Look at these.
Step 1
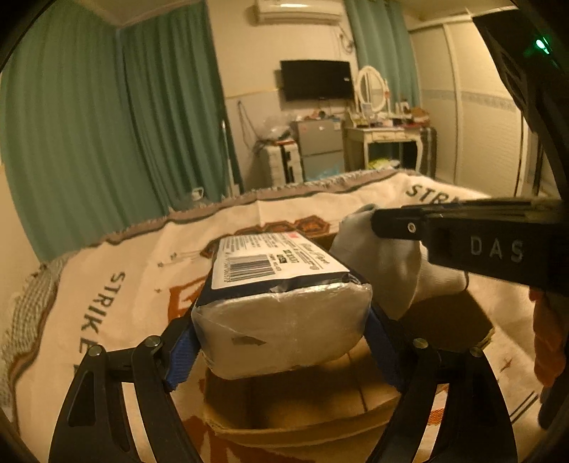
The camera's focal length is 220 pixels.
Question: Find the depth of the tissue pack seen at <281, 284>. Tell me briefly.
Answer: Somewhere near 0.092 m.

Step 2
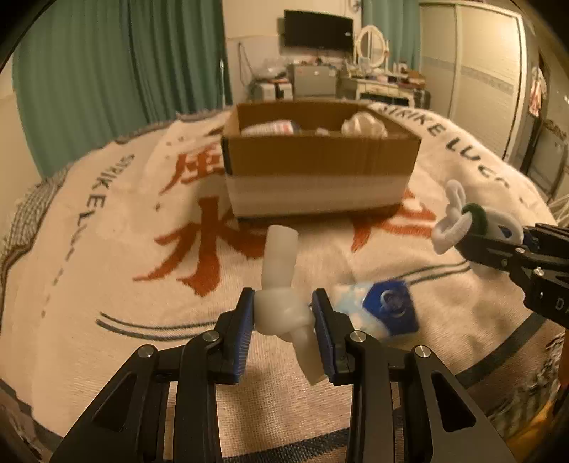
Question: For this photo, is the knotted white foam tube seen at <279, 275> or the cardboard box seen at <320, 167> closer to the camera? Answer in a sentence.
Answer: The knotted white foam tube sits closer.

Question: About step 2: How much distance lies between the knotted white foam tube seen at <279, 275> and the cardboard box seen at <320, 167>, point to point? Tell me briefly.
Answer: Somewhere around 0.123 m.

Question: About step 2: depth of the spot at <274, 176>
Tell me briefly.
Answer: 0.201 m, roughly.

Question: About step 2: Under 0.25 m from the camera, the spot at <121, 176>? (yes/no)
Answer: No

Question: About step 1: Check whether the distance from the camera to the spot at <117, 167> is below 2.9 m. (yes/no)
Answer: Yes

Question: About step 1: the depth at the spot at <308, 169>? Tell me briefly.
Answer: Depth: 1.792 m.

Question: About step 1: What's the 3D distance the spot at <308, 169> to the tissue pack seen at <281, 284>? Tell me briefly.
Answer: Roughly 1.822 m in a straight line.

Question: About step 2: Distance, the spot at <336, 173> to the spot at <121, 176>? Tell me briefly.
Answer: Around 0.422 m.

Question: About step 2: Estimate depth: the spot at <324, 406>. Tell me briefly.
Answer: About 0.126 m from the camera.

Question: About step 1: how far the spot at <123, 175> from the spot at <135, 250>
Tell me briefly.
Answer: Just about 1.385 m.

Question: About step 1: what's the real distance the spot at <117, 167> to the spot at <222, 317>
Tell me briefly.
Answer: 1.813 m or so.

